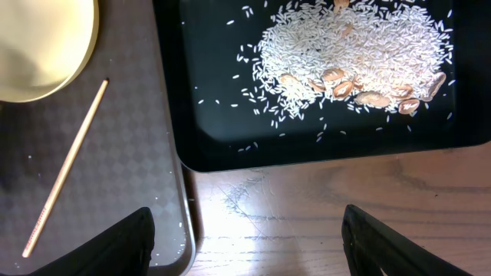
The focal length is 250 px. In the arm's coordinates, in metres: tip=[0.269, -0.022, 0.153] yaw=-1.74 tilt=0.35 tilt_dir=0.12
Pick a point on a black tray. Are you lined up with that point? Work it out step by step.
Black tray: at (217, 129)
Spot straight below the gripper: (259, 160)
Gap right in the image ≈ -0.044 m
Gap up in the image ≈ 0.028 m
Image right, in the arm's axes = (cos(yaw), sin(yaw)) = (cos(-1.74), sin(-1.74)) = (-0.168, -0.986)
Image up, in the arm's axes = (-sin(yaw), cos(yaw)) = (0.986, -0.168)
Move = gap right × image right + gap up × image up = -0.044 × (-0.168, -0.986) + 0.028 × (0.986, -0.168) = (0.035, 0.039) m
Target = tip + move = (0.269, -0.022) + (0.035, 0.039) = (0.304, 0.017) m
Length of the move = √(0.035² + 0.039²) = 0.052 m
Lined up (within 0.02 m)? 0.052 ≥ 0.02, so no
